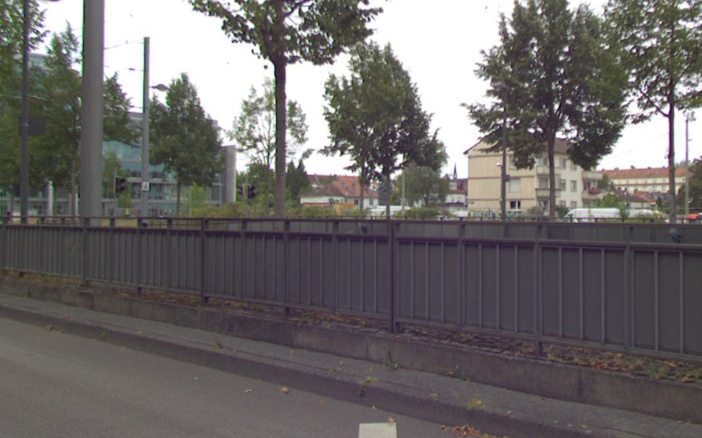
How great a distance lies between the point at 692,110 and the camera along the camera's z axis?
1614 cm

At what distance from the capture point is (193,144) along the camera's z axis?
5087 centimetres

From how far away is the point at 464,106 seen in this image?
32530 mm

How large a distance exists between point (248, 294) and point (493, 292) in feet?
10.1

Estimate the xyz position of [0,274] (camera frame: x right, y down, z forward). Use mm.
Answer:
(-5621, 852, 12234)

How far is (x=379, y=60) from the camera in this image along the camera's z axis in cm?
2305

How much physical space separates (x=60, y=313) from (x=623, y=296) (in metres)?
7.46

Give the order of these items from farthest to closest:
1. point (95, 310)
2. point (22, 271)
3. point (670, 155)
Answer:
point (670, 155), point (22, 271), point (95, 310)

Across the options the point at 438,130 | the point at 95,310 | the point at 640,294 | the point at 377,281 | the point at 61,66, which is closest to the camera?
the point at 640,294

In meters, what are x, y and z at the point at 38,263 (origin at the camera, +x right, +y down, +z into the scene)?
(-4.62, 0.63, 11.26)

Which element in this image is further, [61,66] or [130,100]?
[130,100]

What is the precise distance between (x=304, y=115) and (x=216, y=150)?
11.0 metres

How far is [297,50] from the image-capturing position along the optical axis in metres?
8.19

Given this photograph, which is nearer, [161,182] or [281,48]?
[281,48]

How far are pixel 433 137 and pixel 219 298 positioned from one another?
3192 cm

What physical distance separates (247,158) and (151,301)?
1512 inches

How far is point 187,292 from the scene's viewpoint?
27.8ft

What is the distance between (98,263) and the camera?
10.0 m

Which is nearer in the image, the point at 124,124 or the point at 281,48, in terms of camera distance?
the point at 281,48

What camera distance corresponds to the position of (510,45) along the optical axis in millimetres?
30733

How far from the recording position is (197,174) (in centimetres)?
5085

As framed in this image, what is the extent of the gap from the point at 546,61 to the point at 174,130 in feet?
98.8

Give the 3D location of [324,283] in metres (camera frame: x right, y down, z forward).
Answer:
(-0.23, 0.58, 6.89)
